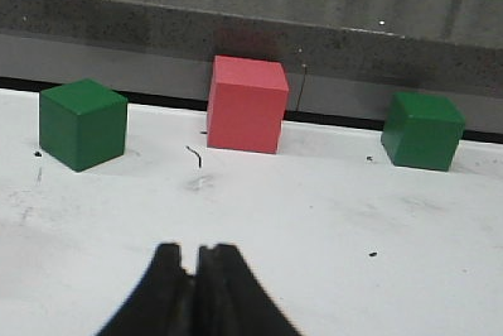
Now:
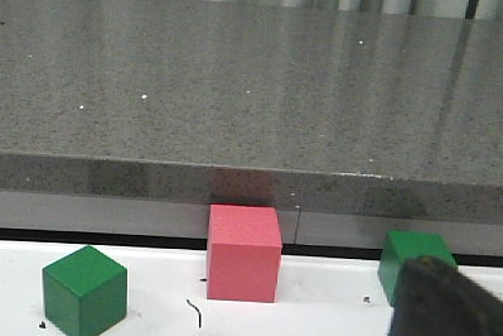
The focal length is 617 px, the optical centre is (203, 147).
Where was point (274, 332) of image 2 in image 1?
[275, 176]
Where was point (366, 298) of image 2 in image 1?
[368, 157]
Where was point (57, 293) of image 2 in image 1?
[54, 118]
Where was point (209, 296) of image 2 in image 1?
[210, 144]
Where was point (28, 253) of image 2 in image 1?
[24, 98]
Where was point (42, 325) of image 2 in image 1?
[37, 154]
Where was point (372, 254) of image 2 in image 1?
[375, 125]
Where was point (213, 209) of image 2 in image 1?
[217, 59]
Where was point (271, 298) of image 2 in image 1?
[273, 149]
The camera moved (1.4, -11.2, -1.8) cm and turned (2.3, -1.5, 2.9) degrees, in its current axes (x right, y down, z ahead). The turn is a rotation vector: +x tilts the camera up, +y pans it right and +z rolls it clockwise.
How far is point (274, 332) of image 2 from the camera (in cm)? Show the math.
In image 1: (275, 176)
Lens distortion: small
Corrected for the turn = (275, 176) rotated by (-2.3, 1.5, -2.9) degrees = (294, 197)
Disparity in y = 197 - 332 = -135 px
Pixels from centre = 197 - 147 = 50 px
Depth = (focal length * move down - pixels from centre * move ahead) / disparity = (617 * (-11.2) - 50 * (-1.8)) / (-135) = (-6910.4 - (-90)) / (-135) = -6820.4 / (-135) = 50.5 cm
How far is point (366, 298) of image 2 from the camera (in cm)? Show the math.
In image 1: (368, 157)
Lens distortion: small
Corrected for the turn = (368, 157) rotated by (-2.3, 1.5, -2.9) degrees = (387, 173)
Disparity in y = 173 - 298 = -125 px
Pixels from centre = 173 - 147 = 26 px
Depth = (focal length * move down - pixels from centre * move ahead) / disparity = (617 * (-11.2) - 26 * (-1.8)) / (-125) = (-6910.4 - (-46.8)) / (-125) = -6863.6 / (-125) = 54.9 cm
